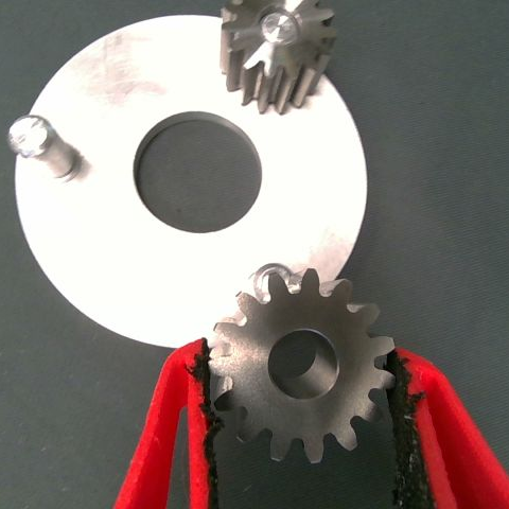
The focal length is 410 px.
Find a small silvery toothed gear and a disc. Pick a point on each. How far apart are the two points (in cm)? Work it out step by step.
Small silvery toothed gear: pixel (313, 403), depth: about 8.5 cm
Disc: pixel (153, 281), depth: about 15.2 cm
Difference across the image: about 5.5 cm
Depth difference = 15.2 - 8.5 = 6.7 cm
Total distance = sqrt(difference across the image^2 + depth difference^2) = sqrt(5.5^2 + 6.7^2) = 8.7 cm
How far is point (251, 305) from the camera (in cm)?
8.8
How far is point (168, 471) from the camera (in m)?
0.072
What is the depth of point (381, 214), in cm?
17.3
